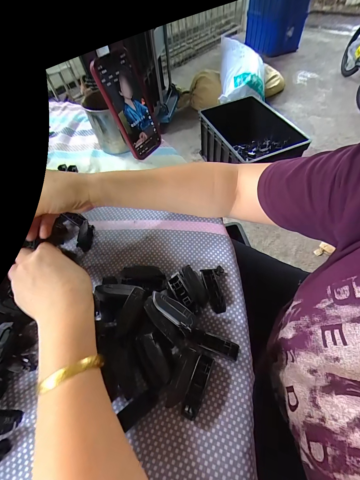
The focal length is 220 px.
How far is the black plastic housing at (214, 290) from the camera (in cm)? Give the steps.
Opposite edges: (211, 268), (221, 313)
Physical size across the line of sight ~ 5.7 cm
Size in pixels = sqrt((221 - 211)**2 + (313 - 268)**2) = 46 px
Distance from the camera = focal length * physical size / size in pixels = 220 * 5.7 / 46 = 27.3 cm
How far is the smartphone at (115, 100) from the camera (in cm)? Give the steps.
Opposite edges: (105, 54), (152, 153)
Physical size across the line of sight ~ 19.4 cm
Size in pixels = sqrt((152 - 105)**2 + (153 - 54)**2) = 110 px
Distance from the camera = focal length * physical size / size in pixels = 220 * 19.4 / 110 = 38.8 cm
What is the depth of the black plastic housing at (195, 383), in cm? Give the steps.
Opposite edges: (208, 356), (187, 418)
Physical size across the line of sight ~ 6.7 cm
Size in pixels = sqrt((208 - 187)**2 + (418 - 356)**2) = 65 px
Distance from the camera = focal length * physical size / size in pixels = 220 * 6.7 / 65 = 22.7 cm
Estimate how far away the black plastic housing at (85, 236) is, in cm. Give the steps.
Opposite edges: (87, 221), (82, 251)
Physical size across the line of sight ~ 4.6 cm
Size in pixels = sqrt((87 - 82)**2 + (251 - 221)**2) = 30 px
Distance from the camera = focal length * physical size / size in pixels = 220 * 4.6 / 30 = 33.7 cm
